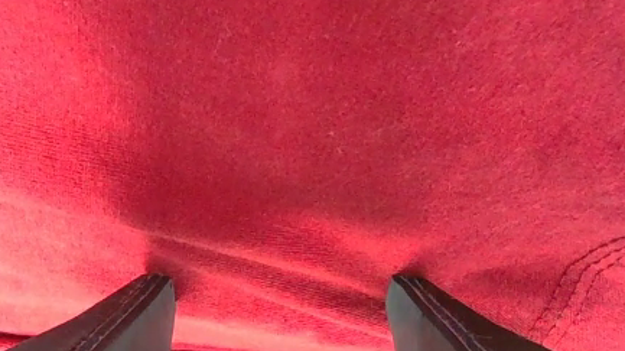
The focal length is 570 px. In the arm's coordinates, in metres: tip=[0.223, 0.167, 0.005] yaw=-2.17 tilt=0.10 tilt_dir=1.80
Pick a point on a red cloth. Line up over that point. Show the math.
Red cloth: at (279, 87)
Spot straight below the gripper: (270, 279)
Gap right in the picture ≈ 0.003 m
Gap up in the picture ≈ 0.067 m
Picture right, in the arm's axes = (cos(yaw), sin(yaw)) = (cos(-2.17), sin(-2.17)) = (-0.564, -0.826)
Picture up, in the arm's axes = (-sin(yaw), cos(yaw)) = (0.826, -0.564)
Move = gap right × picture right + gap up × picture up = 0.003 × (-0.564, -0.826) + 0.067 × (0.826, -0.564) = (0.054, -0.040) m
New position = tip + move = (0.223, 0.167) + (0.054, -0.040) = (0.277, 0.127) m
Distance to move = √(0.054² + (-0.040)²) = 0.067 m
Lined up already (within 0.02 m)? 0.067 ≥ 0.02, so no
